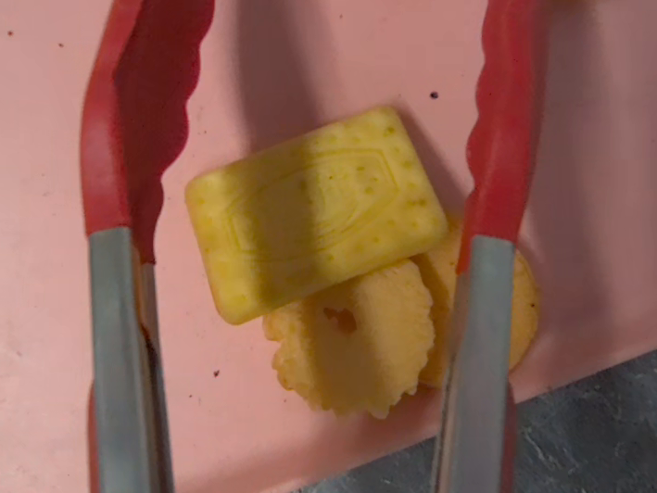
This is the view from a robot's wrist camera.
Which one is closer up, the spot at pixel (617, 192) or the square cracker at pixel (312, 215)? -> square cracker at pixel (312, 215)
Which one is closer up, the scalloped cookie at pixel (352, 345) or the spot at pixel (462, 342)? -> spot at pixel (462, 342)
Estimate how far from the lens the spot at pixel (313, 6) is. Use cm. -> 15.6
distance from camera to the spot at pixel (638, 112)? Use cm. -> 16.6
Give the depth of the spot at pixel (1, 224) relative to the camera. Use cm. -> 15.3
depth from camera for the spot at pixel (647, 335)
Use cm. -> 16.1
